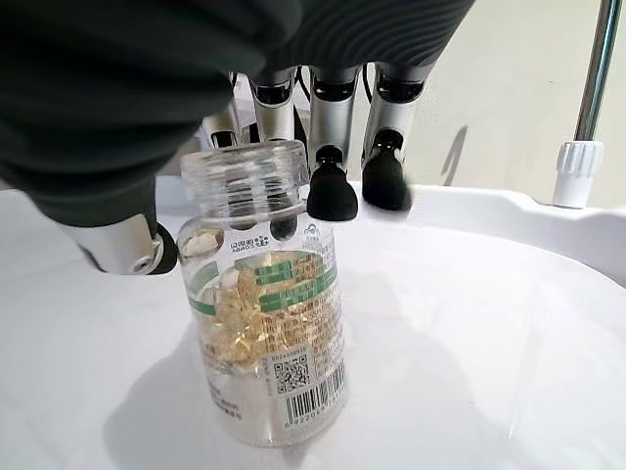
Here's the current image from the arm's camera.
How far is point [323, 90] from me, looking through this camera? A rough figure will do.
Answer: Around 4 in.
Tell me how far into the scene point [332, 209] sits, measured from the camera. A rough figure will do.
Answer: Around 4 in.
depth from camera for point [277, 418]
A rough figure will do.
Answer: Around 4 in.
